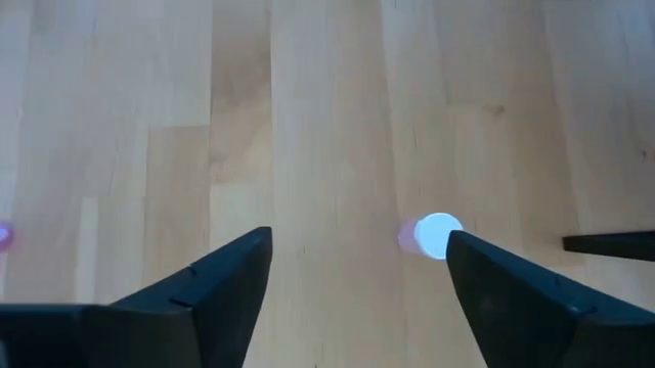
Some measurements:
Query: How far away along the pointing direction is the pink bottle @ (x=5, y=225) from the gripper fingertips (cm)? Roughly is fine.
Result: Still 12 centimeters.
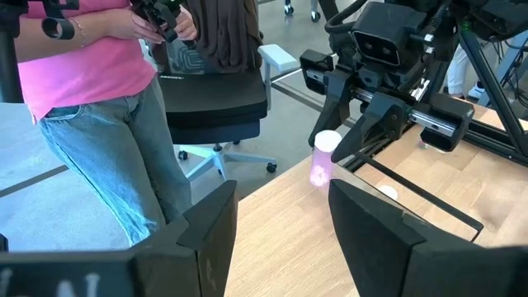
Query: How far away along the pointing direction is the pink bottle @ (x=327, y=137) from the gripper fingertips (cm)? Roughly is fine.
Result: Still 16 centimeters.
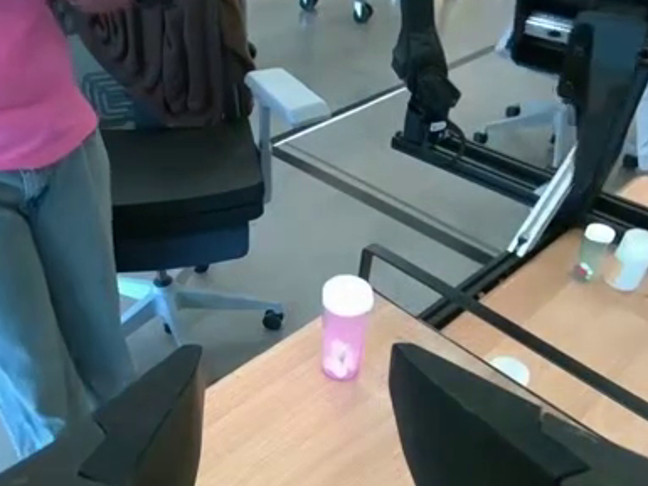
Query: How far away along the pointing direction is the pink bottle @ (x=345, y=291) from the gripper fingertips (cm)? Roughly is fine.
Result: Still 17 centimeters.
